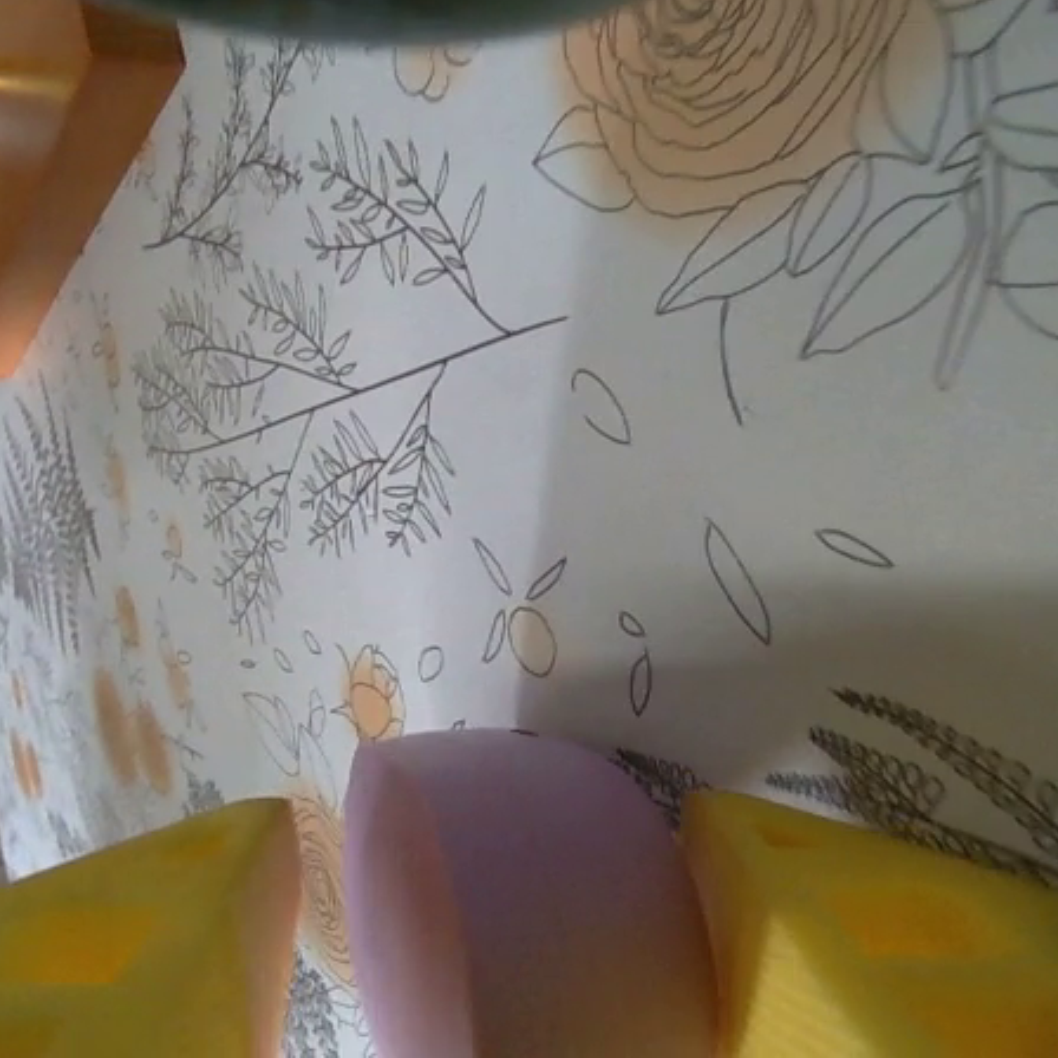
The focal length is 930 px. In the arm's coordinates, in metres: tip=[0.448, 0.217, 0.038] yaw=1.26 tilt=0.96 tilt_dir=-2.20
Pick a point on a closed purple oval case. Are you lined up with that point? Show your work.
Closed purple oval case: at (508, 893)
Spot straight below the gripper: (490, 841)
Error right in the picture: about 0.006 m
Error up in the picture: about -0.001 m
Picture right, in the arm's axes = (cos(yaw), sin(yaw)) = (cos(1.26), sin(1.26)) = (0.306, 0.952)
Picture up, in the arm's axes = (-sin(yaw), cos(yaw)) = (-0.952, 0.306)
Move = error right * picture right + error up * picture up = 0.006 * (0.306, 0.952) + (-0.001) * (-0.952, 0.306) = (0.003, 0.005) m
Target = tip + move = (0.448, 0.217) + (0.003, 0.005) = (0.451, 0.222) m
Distance to move = sqrt(0.003^2 + 0.005^2) = 0.006 m
Lined up (within 0.02 m)? 0.006 < 0.02, so yes
